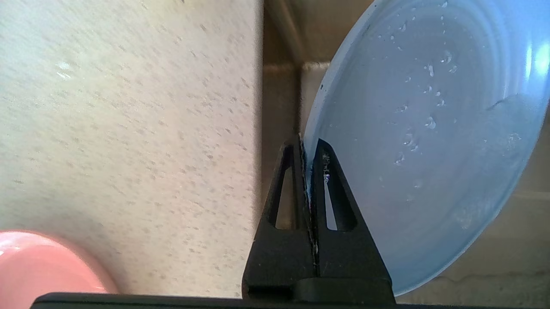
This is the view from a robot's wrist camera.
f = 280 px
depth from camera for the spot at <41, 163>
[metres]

0.267 m

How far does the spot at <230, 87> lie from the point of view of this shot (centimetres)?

23.7 cm

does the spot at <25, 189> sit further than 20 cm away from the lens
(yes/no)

Yes

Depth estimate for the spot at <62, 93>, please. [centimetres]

26.0 cm

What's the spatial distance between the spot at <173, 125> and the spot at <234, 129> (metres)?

0.055 m

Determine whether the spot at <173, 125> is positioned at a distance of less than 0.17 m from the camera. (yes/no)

No

